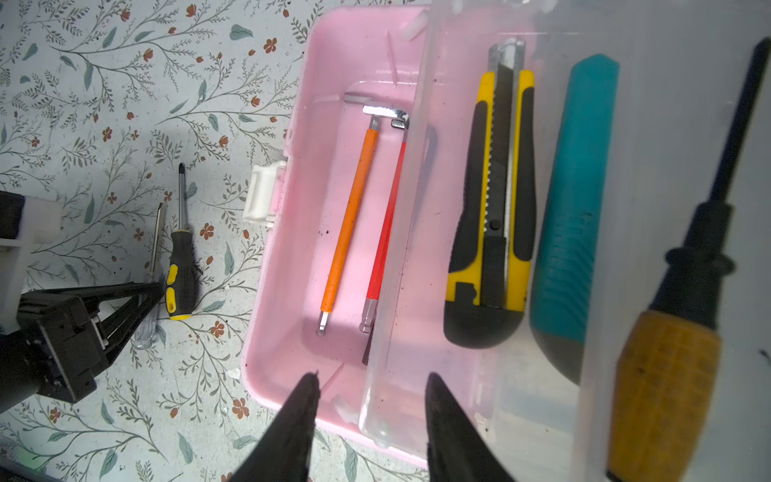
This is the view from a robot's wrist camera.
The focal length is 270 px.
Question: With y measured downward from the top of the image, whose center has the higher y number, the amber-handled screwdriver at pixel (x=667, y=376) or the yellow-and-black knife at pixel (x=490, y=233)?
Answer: the amber-handled screwdriver

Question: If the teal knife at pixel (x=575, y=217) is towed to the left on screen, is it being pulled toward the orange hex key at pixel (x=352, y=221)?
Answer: yes

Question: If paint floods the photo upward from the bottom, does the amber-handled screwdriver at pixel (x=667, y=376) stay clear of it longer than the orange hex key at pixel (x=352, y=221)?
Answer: no

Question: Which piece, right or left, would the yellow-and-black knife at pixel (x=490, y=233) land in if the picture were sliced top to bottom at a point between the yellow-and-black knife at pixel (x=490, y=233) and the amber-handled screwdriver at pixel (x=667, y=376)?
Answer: left

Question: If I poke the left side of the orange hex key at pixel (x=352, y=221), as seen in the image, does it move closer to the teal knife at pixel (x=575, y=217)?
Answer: yes

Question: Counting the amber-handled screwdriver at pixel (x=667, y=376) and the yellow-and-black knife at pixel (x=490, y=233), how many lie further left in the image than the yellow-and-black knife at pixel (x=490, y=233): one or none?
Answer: none

